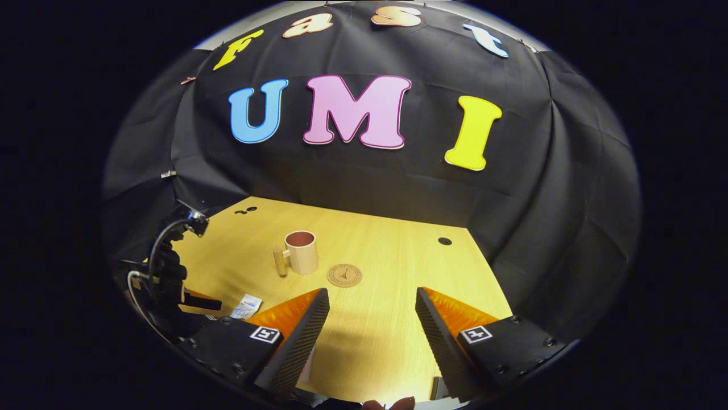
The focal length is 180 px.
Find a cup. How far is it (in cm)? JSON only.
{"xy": [299, 252], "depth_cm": 38.3}
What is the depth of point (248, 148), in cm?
65.5
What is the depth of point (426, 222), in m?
0.720
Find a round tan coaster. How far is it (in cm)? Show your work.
Position in the image: (344, 274)
Edge pixels: (327, 275), (362, 275)
Apparent span = 362 - 327 = 35 px
True span ≈ 8.4 cm
Depth = focal length · true span / apparent span = 180 · 8.4 / 35 = 43.2 cm
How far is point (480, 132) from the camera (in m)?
0.496
